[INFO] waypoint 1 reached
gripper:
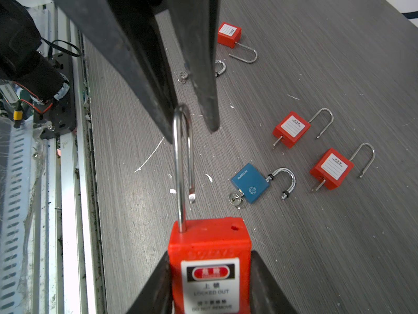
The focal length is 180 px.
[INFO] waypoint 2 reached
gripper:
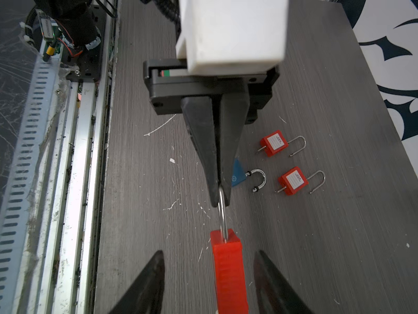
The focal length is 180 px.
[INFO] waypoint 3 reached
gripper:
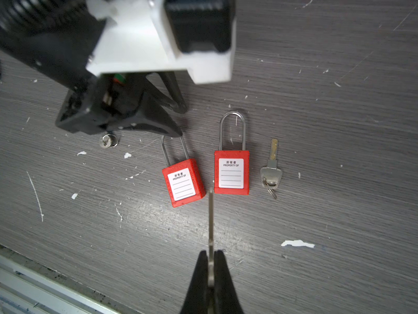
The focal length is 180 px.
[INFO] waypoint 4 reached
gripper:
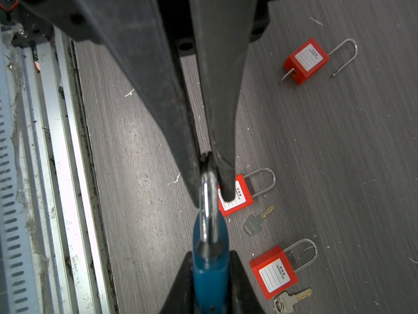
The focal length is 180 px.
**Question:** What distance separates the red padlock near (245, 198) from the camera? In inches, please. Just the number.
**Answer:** 8.9

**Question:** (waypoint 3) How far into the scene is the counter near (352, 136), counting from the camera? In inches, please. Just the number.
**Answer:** 7.2

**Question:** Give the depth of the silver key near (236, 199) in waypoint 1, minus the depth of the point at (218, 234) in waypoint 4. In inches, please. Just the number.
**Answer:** 7.7

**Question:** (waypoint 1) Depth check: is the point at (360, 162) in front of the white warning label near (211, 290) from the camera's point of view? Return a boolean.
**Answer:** false

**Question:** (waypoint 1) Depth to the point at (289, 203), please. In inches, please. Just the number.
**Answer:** 10.3

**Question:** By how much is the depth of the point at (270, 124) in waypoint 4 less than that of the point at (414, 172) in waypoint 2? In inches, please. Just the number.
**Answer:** 7.1

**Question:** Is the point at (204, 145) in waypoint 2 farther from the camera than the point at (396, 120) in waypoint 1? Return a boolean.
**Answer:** false

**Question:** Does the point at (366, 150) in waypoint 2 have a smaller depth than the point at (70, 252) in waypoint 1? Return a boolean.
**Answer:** false

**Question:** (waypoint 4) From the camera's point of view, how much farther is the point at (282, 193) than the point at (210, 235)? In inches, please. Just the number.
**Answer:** 7.0

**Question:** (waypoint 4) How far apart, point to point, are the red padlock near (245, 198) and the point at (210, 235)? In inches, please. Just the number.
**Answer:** 6.6

